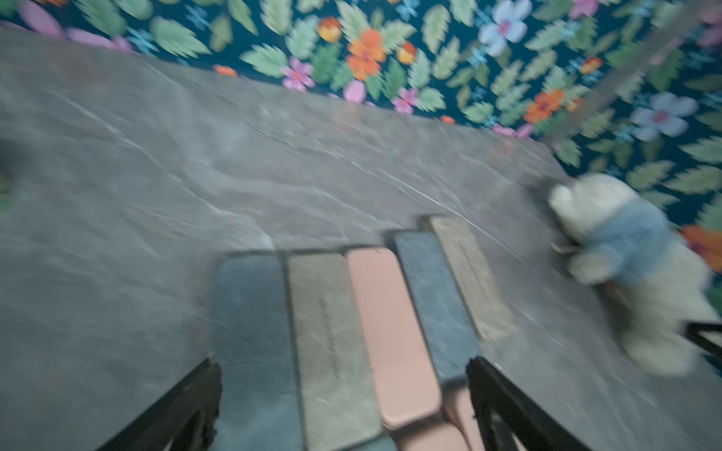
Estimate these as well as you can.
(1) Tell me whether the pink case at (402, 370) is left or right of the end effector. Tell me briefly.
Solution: Hmm, right.
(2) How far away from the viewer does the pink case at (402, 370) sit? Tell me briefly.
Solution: Close to 242mm.
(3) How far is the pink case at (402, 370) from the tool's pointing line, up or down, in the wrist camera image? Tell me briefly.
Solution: A correction of 138mm down.
